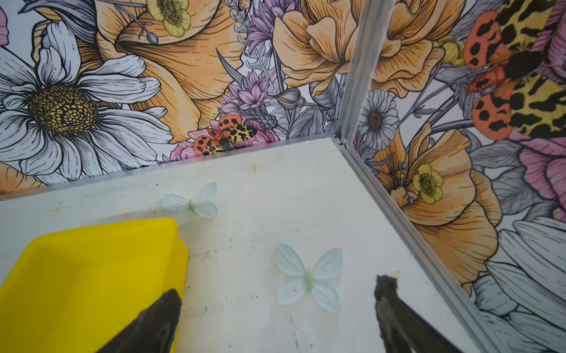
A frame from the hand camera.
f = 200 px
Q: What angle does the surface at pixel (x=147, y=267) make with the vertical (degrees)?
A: 85
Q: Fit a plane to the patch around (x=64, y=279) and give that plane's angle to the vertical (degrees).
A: 1
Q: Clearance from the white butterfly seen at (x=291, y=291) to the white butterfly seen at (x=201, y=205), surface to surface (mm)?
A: 128
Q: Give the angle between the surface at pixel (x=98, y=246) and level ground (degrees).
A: 89
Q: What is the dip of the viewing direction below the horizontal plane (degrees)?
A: 45
